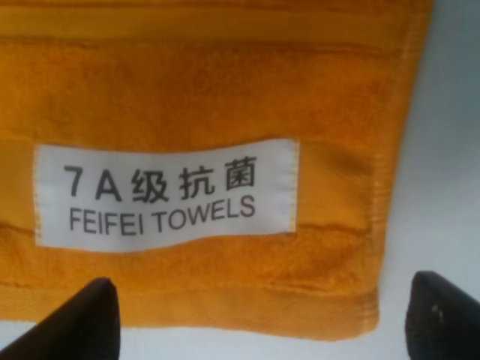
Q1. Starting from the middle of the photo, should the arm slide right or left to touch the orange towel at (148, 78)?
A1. Left.

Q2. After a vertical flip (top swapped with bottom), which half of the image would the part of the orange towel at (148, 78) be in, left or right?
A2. Left.

